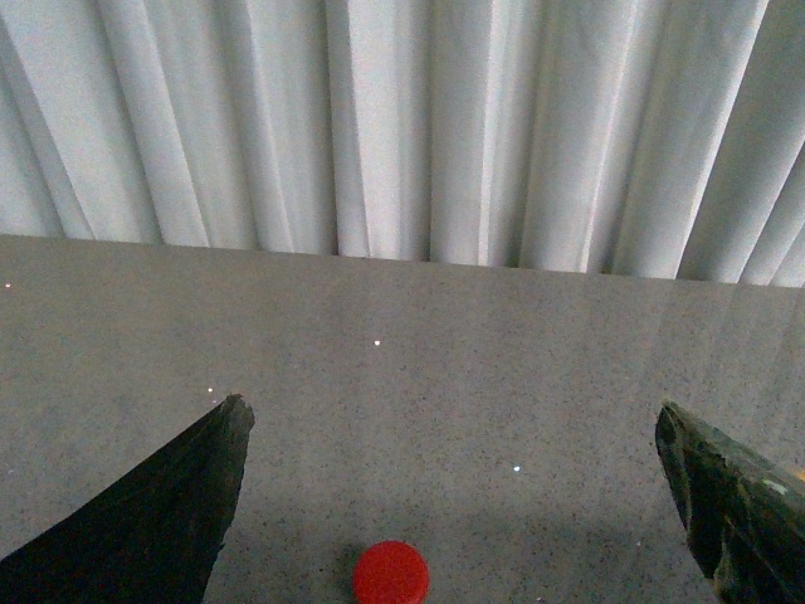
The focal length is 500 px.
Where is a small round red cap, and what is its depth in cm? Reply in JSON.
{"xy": [391, 575], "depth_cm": 25.1}
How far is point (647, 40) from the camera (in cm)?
53.6
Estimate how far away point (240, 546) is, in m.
0.338
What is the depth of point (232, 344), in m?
0.544
